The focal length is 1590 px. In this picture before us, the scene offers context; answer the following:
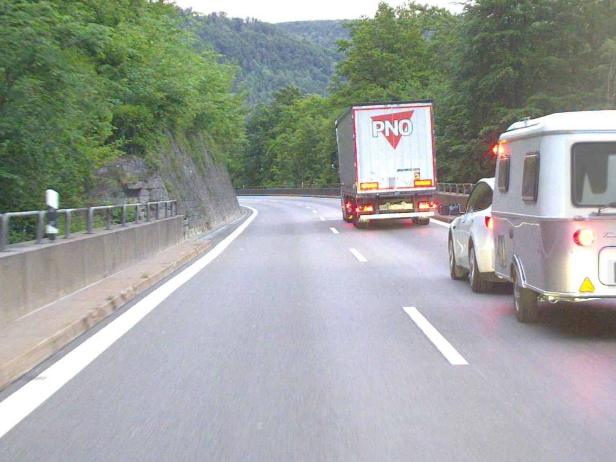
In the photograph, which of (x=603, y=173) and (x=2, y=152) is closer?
(x=603, y=173)

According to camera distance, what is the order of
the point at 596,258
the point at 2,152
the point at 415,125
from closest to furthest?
the point at 596,258 < the point at 2,152 < the point at 415,125

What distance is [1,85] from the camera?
36923 millimetres

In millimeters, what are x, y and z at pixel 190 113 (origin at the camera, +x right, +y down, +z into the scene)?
(-4305, -4252, 58087)

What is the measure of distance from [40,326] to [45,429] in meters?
6.02

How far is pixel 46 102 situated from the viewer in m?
38.0

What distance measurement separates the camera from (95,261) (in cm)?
2213

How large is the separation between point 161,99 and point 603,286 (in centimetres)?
3680

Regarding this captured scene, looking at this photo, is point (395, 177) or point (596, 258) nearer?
point (596, 258)

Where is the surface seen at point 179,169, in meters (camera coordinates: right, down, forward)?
(-4.11, -1.97, 50.75)

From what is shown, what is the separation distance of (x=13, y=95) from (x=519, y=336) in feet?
75.0

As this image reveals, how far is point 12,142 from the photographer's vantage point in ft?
117

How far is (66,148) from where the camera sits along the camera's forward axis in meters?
35.3

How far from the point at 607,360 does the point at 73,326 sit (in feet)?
17.8

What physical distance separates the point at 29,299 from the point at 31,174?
59.9 ft

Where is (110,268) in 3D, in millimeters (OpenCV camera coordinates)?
(-2949, 550, 23726)

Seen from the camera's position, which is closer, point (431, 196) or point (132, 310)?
point (132, 310)

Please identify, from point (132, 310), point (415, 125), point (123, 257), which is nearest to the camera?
point (132, 310)

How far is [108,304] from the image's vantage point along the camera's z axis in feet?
62.2

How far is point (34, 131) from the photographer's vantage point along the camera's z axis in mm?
35242

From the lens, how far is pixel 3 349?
13.7 metres

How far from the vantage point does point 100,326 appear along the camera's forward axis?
56.2 ft

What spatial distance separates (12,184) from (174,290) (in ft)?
43.0
